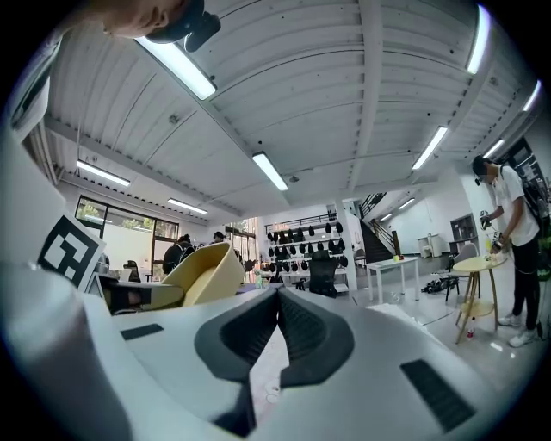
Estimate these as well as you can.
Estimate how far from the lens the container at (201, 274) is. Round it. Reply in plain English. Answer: The estimated depth of the container at (201, 274) from the camera is 20 cm.
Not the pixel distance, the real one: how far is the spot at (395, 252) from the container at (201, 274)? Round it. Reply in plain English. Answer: The straight-line distance between the spot at (395, 252) and the container at (201, 274) is 666 cm.
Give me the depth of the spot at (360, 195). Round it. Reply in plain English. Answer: Relative to the camera, the spot at (360, 195) sits at a depth of 351 cm.
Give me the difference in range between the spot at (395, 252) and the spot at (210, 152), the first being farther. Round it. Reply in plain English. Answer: Compared with the spot at (210, 152), the spot at (395, 252) is farther from the lens by 225 cm.
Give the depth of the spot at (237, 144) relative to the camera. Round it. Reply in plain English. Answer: Measured from the camera, the spot at (237, 144) is 167 cm away.
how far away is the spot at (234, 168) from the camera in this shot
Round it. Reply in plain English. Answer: As far as I can tell, the spot at (234, 168) is 253 cm from the camera.
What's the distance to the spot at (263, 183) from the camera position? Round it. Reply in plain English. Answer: The camera sees the spot at (263, 183) at a depth of 311 cm.
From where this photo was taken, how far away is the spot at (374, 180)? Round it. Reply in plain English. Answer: The distance between the lens and the spot at (374, 180) is 320 cm.
